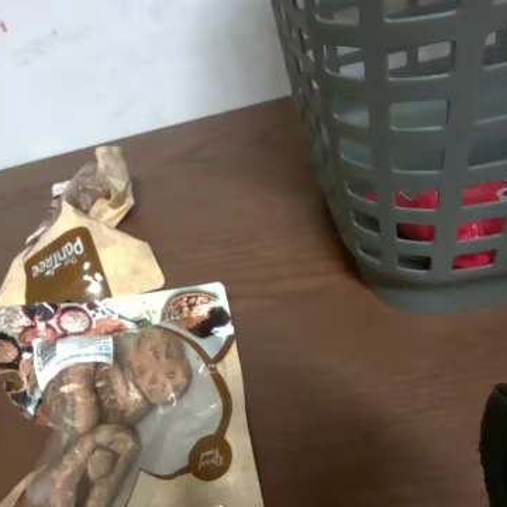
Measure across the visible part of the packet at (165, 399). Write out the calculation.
Real size ≈ 12.7 cm
Edges: (24, 411), (243, 393)
Size in the image = sqrt((243 - 24)^2 + (411 - 393)^2) = 220 px
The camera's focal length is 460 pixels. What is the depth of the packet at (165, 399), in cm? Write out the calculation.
Distance from the camera = focal length * real size / size in the image = 460 * 12.7 / 220 = 26.6 cm
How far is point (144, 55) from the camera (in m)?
0.564
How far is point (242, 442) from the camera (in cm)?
24.1
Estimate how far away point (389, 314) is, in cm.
29.5
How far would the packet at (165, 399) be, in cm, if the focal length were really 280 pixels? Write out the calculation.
Distance from the camera = focal length * real size / size in the image = 280 * 12.7 / 220 = 16.2 cm
